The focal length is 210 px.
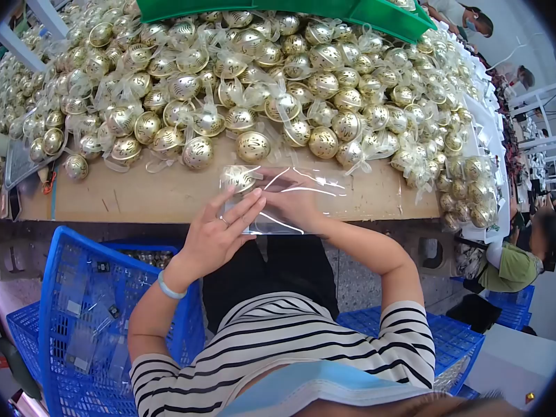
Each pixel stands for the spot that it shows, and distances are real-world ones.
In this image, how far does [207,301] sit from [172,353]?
272mm

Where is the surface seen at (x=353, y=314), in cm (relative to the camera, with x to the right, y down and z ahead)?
(48.1, 66.9, 117.2)

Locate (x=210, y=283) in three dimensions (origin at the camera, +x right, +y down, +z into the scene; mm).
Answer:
(-176, 196, 514)

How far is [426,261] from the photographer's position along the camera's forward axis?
1.353m

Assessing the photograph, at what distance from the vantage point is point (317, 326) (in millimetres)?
264

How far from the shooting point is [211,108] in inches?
12.43

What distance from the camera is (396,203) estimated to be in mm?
440

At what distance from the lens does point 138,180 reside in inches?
13.34

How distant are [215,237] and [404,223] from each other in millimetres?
1301

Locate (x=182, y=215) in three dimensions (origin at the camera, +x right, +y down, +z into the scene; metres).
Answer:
(-0.170, 0.013, 0.356)

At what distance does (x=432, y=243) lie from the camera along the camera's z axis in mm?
1401

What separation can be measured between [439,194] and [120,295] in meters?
1.171

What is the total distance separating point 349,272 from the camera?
1229mm

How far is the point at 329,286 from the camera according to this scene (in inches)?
22.36

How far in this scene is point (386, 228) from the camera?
4.281 ft

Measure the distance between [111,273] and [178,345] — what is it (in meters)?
0.421

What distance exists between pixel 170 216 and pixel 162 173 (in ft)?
0.269
